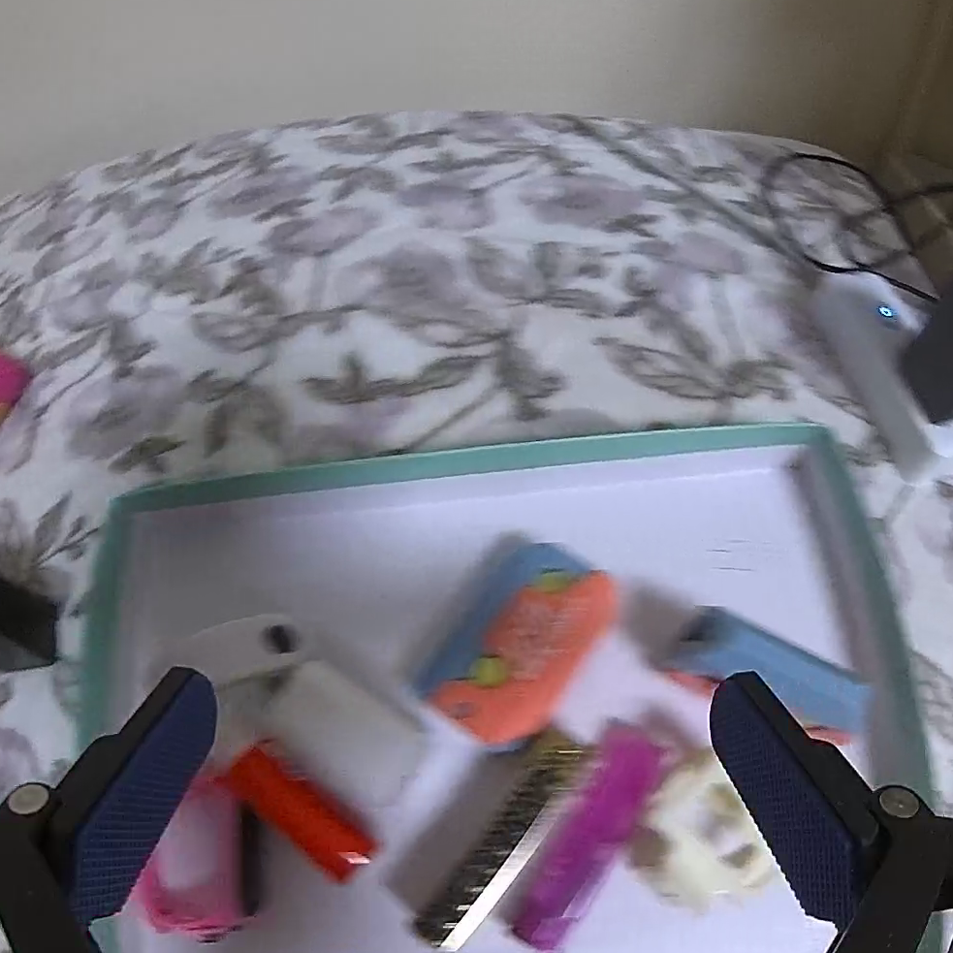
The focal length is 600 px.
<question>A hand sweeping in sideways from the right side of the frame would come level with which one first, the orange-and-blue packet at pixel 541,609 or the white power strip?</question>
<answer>the white power strip</answer>
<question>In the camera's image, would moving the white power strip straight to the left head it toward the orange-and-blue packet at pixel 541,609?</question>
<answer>yes</answer>
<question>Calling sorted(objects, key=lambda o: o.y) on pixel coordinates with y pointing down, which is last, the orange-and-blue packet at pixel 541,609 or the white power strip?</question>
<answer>the orange-and-blue packet</answer>
